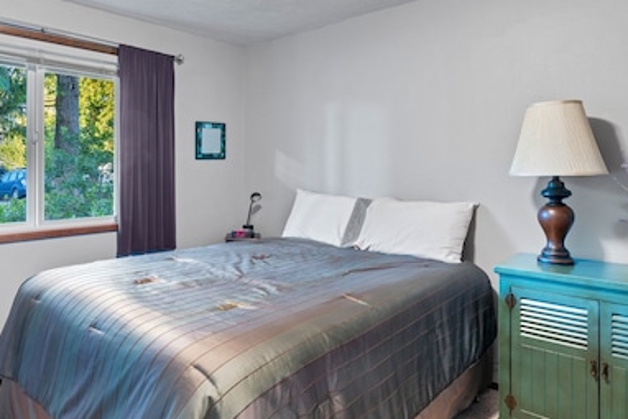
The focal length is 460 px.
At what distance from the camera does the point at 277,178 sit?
399cm

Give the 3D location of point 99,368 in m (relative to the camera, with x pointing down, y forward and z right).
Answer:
(0.55, 1.61, -0.76)

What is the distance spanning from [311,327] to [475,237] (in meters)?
1.65

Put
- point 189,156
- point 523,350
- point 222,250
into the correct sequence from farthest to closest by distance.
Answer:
point 189,156, point 222,250, point 523,350

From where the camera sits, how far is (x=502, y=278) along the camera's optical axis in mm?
2408

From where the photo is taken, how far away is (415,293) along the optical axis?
222cm

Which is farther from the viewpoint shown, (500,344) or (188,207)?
(188,207)

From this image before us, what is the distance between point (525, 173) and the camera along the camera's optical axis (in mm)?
2413

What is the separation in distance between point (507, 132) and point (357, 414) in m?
1.88

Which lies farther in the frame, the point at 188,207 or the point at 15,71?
the point at 188,207

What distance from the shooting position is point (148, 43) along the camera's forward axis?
3.30 m

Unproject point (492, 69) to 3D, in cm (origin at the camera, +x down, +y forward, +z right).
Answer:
(-86, 284, 106)

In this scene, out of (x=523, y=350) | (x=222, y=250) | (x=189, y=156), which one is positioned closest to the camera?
(x=523, y=350)

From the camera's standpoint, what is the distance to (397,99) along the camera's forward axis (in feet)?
10.6

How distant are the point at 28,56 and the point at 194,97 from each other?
1307mm

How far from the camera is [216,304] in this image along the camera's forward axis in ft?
6.00

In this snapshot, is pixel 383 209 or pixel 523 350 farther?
pixel 383 209

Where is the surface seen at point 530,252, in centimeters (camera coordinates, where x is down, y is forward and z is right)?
(22, 281, 120)

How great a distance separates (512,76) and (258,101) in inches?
83.0

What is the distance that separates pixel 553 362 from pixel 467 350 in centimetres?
37

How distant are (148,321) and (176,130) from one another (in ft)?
7.46

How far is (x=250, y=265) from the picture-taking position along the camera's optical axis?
255cm

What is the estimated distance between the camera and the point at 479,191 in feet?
9.70
